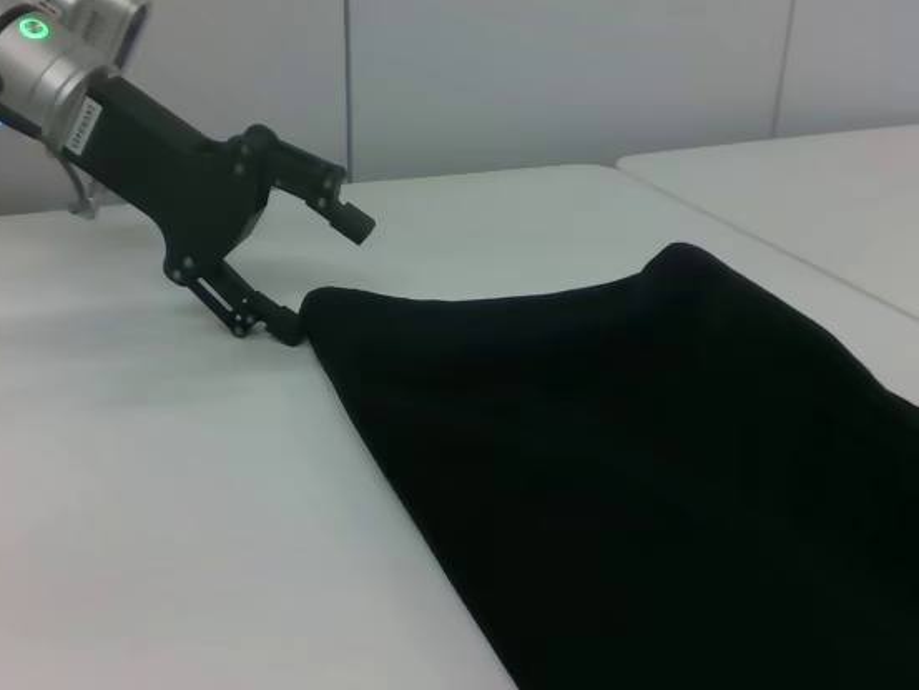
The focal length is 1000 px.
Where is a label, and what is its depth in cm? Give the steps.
Pixel: (90, 112)
Edge pixels: (72, 152), (94, 102)
Span in pixels = sqrt((94 - 72)^2 + (152 - 102)^2) = 55 px
Real span ≈ 2.5 cm
Depth = focal length * real span / span in pixels = 1000 * 2.5 / 55 = 45.5 cm
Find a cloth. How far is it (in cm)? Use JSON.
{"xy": [658, 481], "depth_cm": 39.1}
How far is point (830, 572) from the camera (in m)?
0.342
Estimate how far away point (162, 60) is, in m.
0.708
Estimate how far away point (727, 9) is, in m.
0.834
